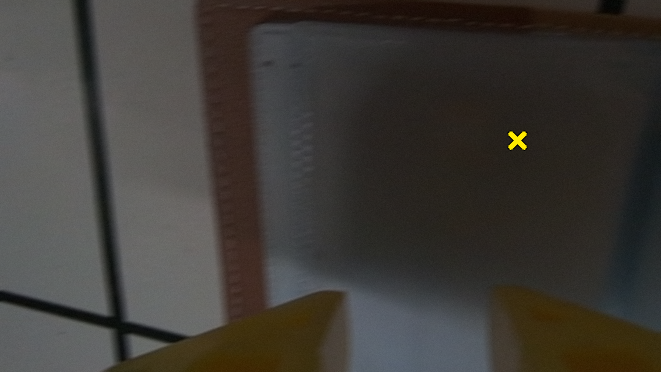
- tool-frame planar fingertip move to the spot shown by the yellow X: right 0.7 inches; up 1.0 inches
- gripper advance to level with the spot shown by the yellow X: 0.7 inches
